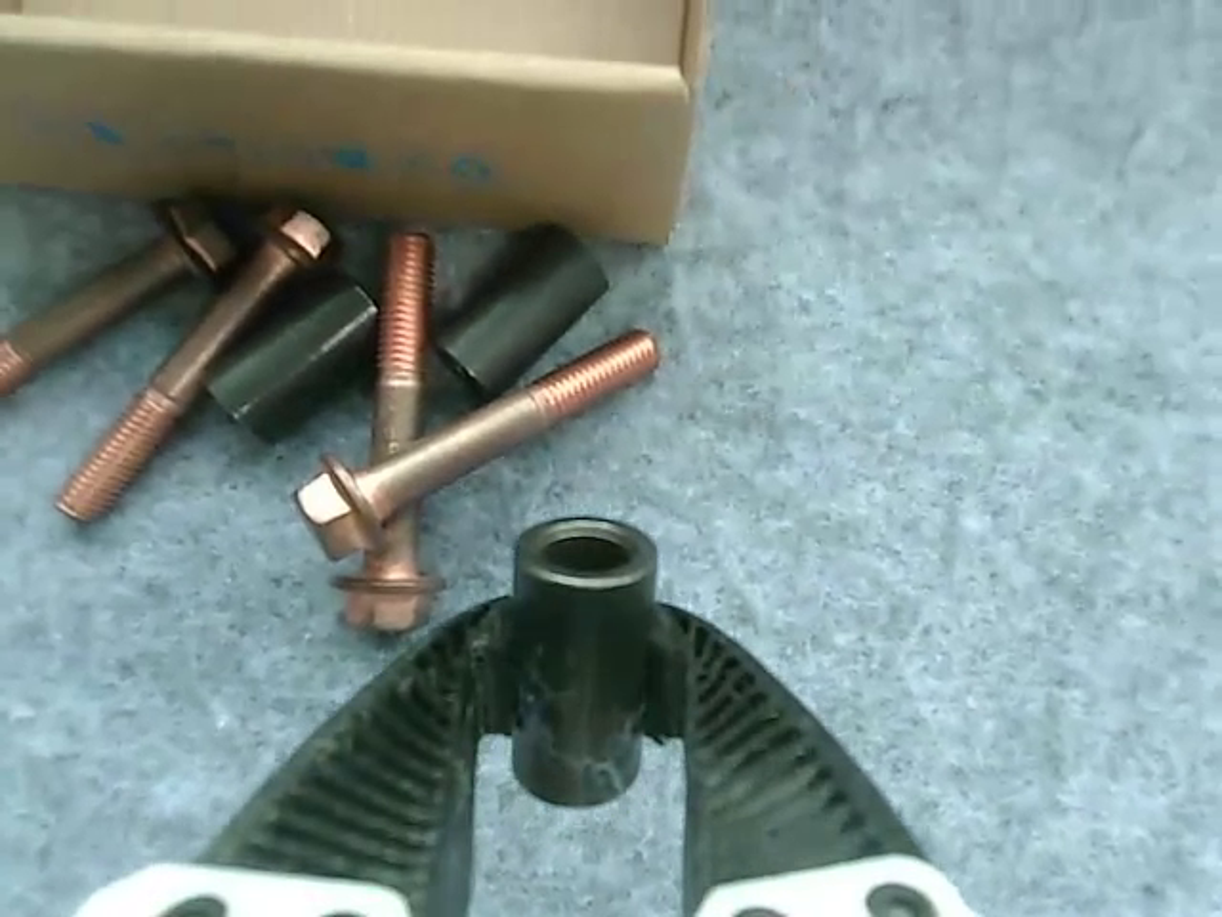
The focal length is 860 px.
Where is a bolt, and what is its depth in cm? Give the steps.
Location: (294, 247)
Edges: (69, 517), (315, 220)
Span in pixels = √((315 - 69)² + (517 - 220)²) = 386 px
Actual span ≈ 7.4 cm
Depth = focal length × actual span / span in pixels = 860 × 7.4 / 386 = 16.5 cm
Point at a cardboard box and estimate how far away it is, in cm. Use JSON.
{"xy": [493, 113], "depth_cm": 15.2}
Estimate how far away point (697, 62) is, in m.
0.141
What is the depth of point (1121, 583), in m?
0.170
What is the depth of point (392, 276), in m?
0.165
